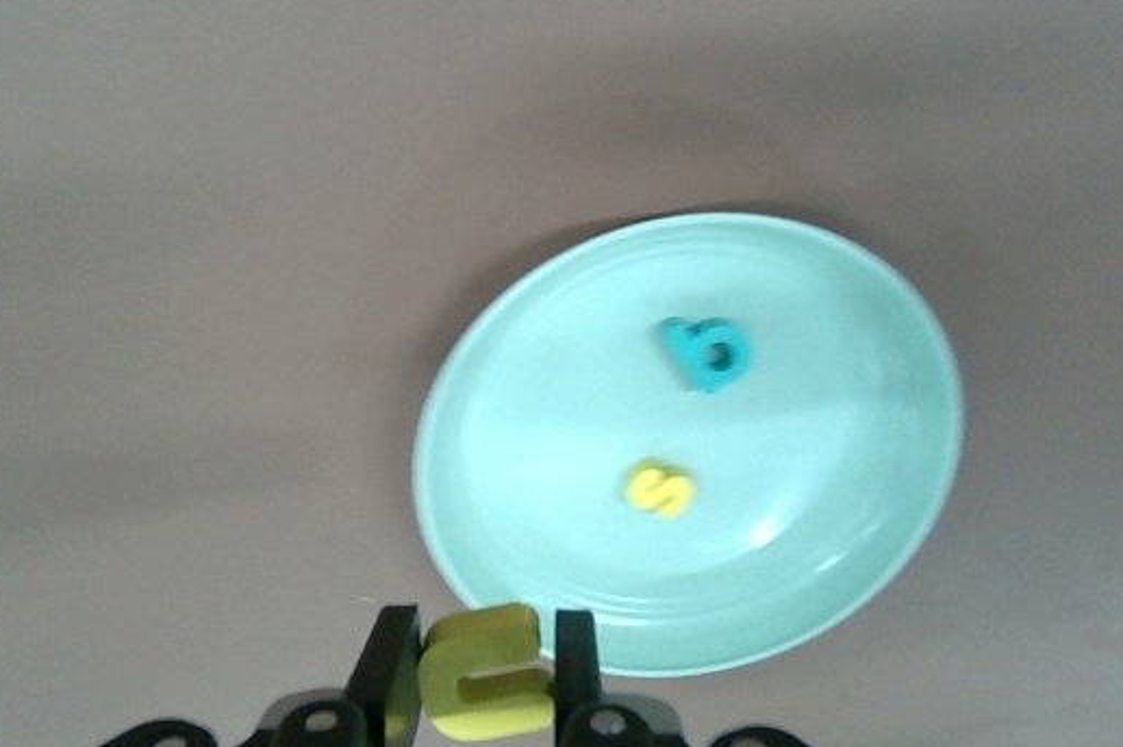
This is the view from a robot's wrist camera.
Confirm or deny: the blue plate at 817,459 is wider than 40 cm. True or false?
false

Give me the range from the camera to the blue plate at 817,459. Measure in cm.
I'd estimate 33.1 cm.

